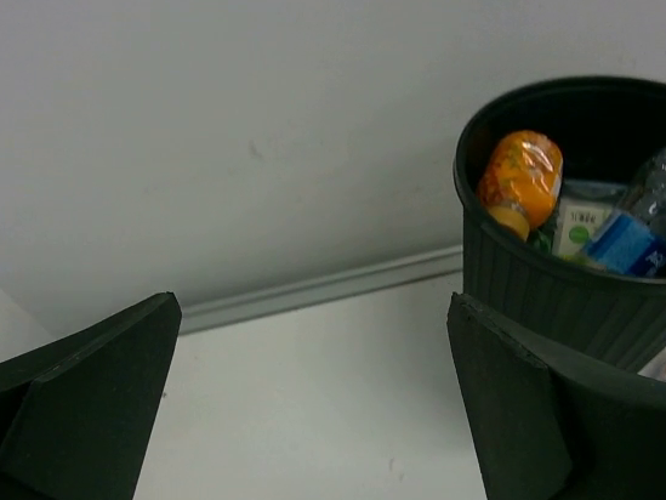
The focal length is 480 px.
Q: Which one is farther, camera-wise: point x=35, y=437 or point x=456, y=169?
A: Point x=456, y=169.
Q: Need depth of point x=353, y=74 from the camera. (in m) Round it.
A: Around 0.49 m.
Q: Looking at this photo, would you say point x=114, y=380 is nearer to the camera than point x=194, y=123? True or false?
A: True.
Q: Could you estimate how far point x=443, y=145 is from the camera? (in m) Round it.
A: Around 0.58 m.
